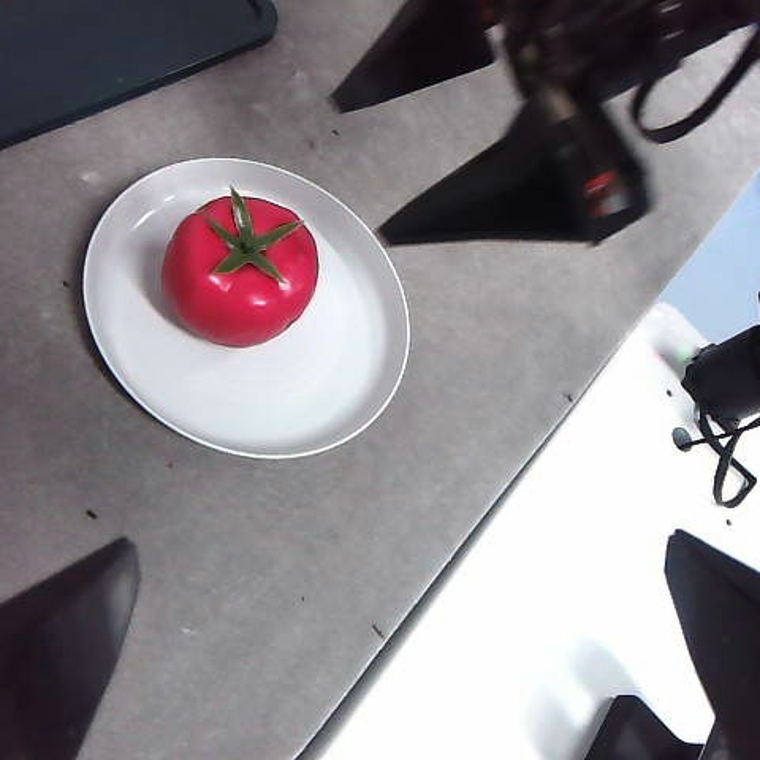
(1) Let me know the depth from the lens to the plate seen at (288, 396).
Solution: ~413 millimeters
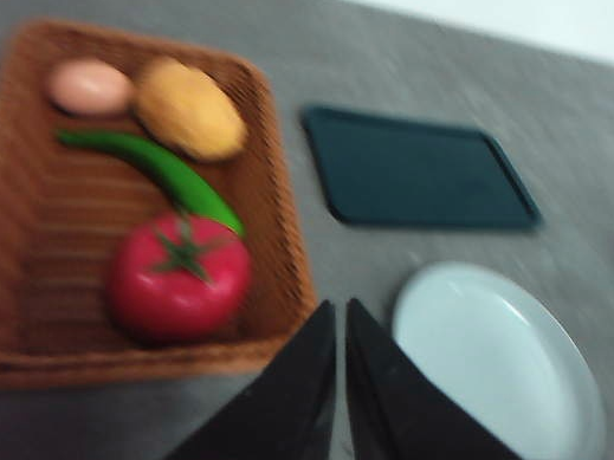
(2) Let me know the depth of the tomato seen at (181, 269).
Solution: ~300 millimeters
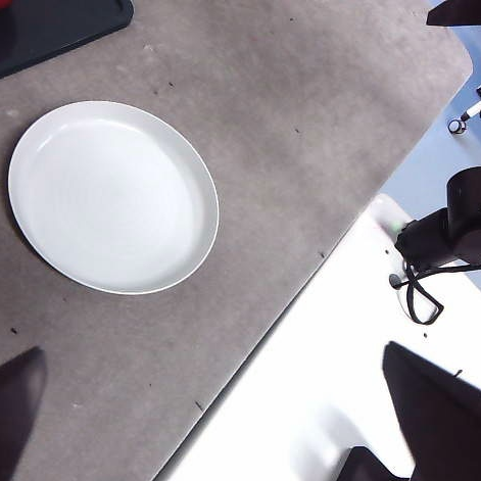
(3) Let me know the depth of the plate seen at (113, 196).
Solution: ~420 millimeters
